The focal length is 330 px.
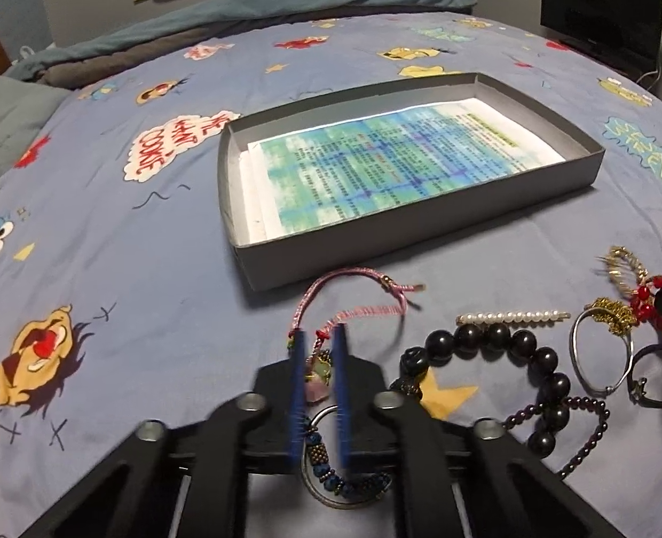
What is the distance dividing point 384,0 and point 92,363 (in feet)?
4.157

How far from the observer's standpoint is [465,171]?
0.239 metres

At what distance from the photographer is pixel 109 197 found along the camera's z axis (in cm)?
27.6

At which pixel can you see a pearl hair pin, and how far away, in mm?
(513, 316), 149 mm

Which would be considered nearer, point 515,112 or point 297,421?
point 297,421

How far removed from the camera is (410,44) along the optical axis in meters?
0.547

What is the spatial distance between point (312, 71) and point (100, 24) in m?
2.099

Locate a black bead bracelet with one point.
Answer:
(507, 348)

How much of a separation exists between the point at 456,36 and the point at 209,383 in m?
0.827

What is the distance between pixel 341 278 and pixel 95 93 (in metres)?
0.856

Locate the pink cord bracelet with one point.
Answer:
[347, 288]

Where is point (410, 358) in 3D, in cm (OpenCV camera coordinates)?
(3.6, 4.0, 14.0)

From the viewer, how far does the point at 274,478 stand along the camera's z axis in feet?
0.392

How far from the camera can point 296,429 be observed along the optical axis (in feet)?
0.246

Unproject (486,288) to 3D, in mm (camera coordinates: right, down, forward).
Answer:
(86, 11, 168)

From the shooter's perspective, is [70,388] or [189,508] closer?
[189,508]

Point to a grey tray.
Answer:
(420, 223)

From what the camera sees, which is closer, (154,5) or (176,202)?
(176,202)

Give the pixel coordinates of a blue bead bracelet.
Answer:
(345, 487)

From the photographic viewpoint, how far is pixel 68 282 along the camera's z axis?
20.6cm

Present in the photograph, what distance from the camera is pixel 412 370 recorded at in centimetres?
13.8

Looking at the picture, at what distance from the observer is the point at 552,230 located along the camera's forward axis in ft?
0.610
